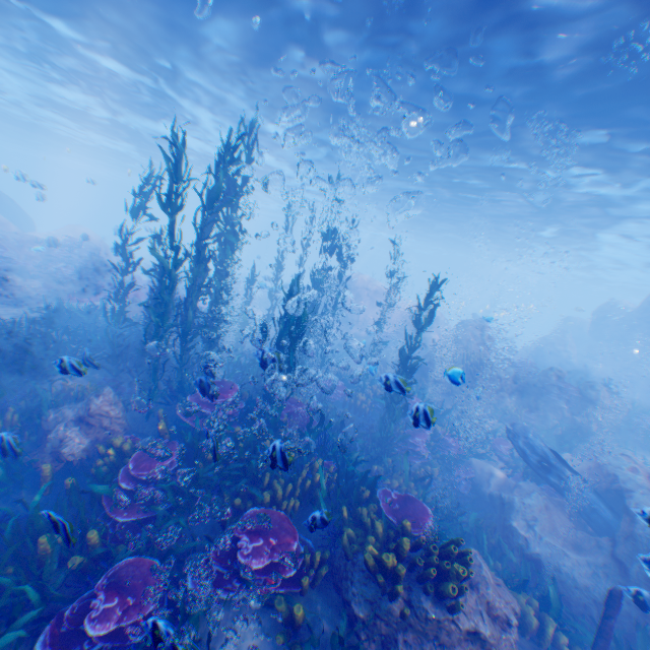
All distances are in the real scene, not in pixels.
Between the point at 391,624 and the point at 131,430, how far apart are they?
7.20 meters

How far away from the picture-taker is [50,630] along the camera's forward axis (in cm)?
418

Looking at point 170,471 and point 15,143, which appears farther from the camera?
point 15,143

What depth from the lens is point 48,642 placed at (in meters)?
4.11

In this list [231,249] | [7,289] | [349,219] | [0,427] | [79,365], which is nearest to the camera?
[79,365]

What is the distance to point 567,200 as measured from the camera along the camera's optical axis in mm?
19609

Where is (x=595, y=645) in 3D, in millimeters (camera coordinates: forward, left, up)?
(5352, -4457, -5276)

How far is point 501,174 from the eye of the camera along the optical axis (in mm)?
18047

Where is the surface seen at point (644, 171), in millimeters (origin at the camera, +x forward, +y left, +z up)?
(14086, -13844, 6669)

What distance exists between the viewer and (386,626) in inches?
196

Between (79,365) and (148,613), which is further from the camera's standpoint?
(79,365)

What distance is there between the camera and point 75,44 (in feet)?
49.0

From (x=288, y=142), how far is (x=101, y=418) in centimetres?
1961

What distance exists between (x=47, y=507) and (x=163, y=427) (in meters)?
2.31

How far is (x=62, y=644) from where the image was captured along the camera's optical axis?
4.12m

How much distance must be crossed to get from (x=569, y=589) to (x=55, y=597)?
9.99 m

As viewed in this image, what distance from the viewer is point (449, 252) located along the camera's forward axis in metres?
56.8

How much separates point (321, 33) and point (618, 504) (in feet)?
55.5

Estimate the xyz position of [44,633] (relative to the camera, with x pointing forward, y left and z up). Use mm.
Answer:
(4180, 3612, -3964)

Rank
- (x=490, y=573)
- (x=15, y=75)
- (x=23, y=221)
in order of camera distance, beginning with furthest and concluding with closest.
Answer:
(x=23, y=221)
(x=15, y=75)
(x=490, y=573)

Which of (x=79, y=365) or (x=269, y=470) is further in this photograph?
(x=269, y=470)

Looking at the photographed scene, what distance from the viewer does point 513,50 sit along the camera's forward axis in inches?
364

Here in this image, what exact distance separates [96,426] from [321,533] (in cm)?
588
